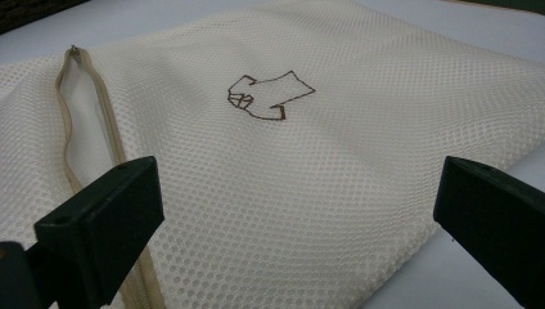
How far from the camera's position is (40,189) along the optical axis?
150 millimetres

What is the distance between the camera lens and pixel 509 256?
0.069m

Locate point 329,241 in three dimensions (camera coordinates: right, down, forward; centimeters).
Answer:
(2.9, 4.3, 13.9)

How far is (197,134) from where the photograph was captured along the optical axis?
183mm

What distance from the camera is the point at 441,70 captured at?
222 mm

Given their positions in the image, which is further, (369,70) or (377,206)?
(369,70)

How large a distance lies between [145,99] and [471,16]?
0.366 meters

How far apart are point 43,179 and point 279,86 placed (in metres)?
0.164

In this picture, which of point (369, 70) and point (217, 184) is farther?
point (369, 70)

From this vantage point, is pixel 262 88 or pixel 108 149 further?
pixel 262 88

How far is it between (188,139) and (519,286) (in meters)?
0.164

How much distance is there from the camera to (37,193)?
0.149m

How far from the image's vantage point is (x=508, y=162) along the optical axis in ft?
0.549

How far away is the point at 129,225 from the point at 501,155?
0.202 metres

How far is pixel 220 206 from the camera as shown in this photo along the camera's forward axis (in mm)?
149

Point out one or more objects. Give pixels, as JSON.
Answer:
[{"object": "mesh", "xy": [309, 168]}]

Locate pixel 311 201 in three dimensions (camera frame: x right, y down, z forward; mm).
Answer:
(22, 26, 154)

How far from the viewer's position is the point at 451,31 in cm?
29.7
